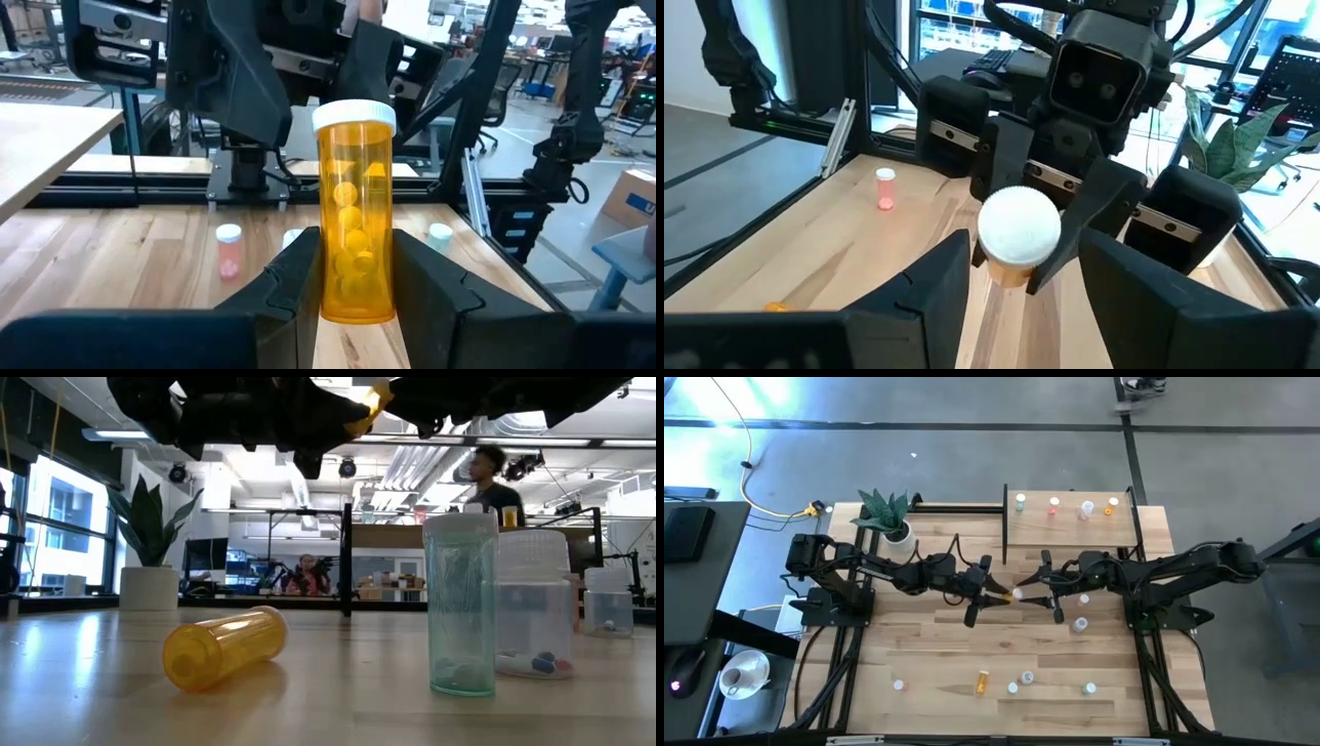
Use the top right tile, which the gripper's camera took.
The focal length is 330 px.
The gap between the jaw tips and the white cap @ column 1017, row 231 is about 0.4 inches.
